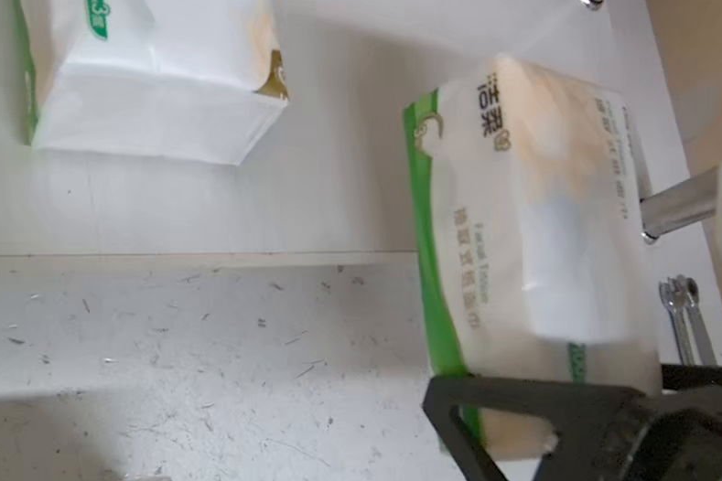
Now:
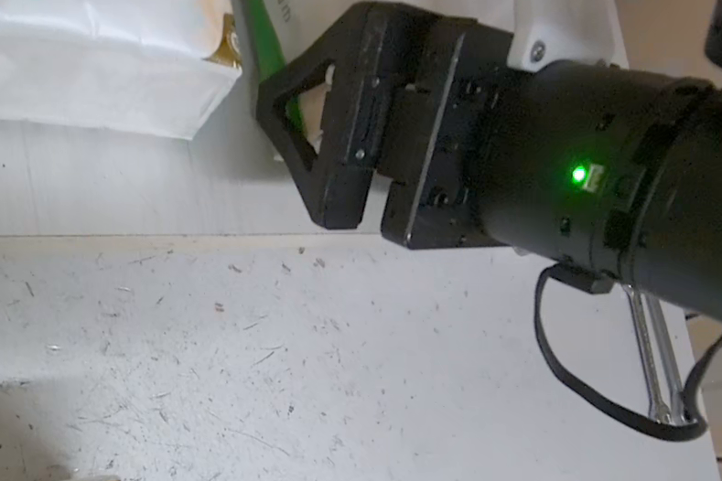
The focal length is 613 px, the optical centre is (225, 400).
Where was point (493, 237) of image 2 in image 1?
moved
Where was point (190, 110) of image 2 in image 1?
[239, 138]
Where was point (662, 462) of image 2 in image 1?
out of view
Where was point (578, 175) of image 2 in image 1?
moved
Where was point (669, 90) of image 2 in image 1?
moved
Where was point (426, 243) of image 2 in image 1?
hidden
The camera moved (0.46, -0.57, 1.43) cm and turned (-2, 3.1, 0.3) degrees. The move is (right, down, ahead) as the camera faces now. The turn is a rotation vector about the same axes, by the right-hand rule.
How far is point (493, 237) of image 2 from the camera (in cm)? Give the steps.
Same point in image 1: it moved, so can't triangulate
Estimated depth: about 22.6 cm
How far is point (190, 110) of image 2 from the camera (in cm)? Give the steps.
Same point in image 1: (239, 138)
Lens distortion: small, but non-square pixels can throw off triangulation
Estimated depth: about 22.8 cm
